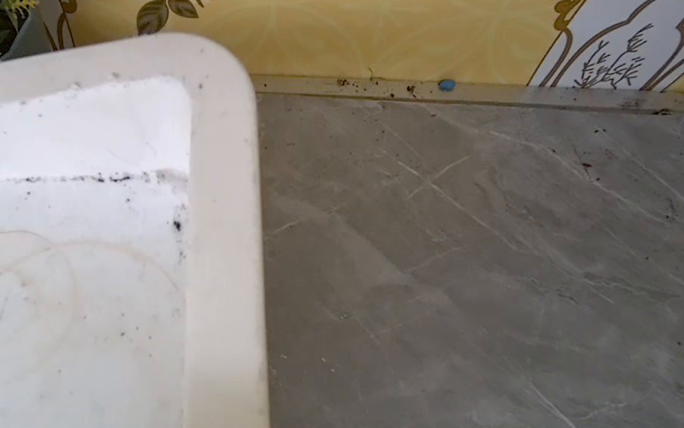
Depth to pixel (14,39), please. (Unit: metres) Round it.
0.31 metres
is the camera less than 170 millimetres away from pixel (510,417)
no
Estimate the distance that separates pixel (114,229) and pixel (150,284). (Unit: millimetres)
21 millimetres
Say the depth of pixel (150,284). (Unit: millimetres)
128 millimetres
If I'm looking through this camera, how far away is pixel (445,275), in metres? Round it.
0.42 metres
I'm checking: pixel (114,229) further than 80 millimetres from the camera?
yes
